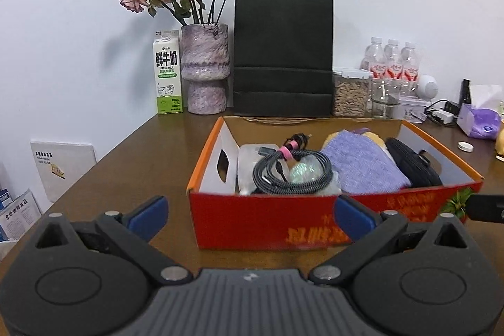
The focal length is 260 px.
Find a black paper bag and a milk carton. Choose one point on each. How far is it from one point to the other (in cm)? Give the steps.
Black paper bag: pixel (283, 53), depth ≈ 63.5 cm
Milk carton: pixel (167, 72), depth ≈ 67.8 cm
Difference across the image ≈ 31.4 cm
Depth difference = 67.8 − 63.5 = 4.3 cm
Straight-line distance = √(difference across the image² + depth difference²) = √(31.4² + 4.3²) = 31.7 cm
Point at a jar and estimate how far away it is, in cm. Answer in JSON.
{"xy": [350, 95], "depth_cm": 66.1}
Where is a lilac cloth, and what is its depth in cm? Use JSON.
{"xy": [365, 168], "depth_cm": 29.7}
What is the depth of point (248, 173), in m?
0.323
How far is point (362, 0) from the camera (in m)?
0.664
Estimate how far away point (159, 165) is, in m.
0.422
